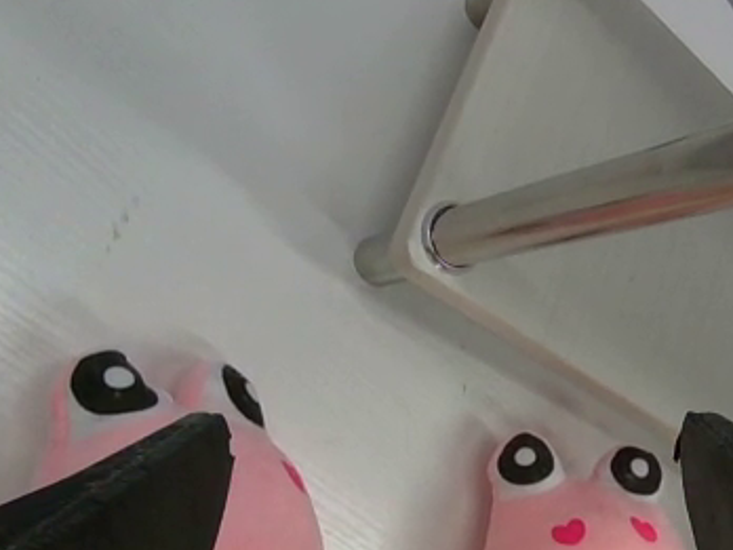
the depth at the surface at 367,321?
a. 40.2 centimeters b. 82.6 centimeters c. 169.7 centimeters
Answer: a
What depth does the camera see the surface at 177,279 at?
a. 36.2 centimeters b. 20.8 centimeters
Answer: a
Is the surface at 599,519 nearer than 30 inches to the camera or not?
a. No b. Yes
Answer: b
